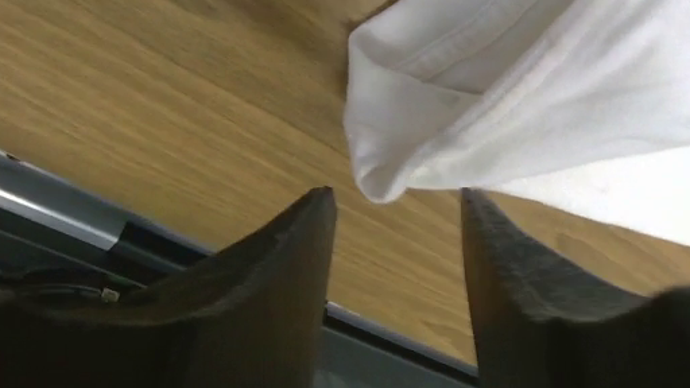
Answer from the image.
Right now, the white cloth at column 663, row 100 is 9 centimeters from the gripper tips.
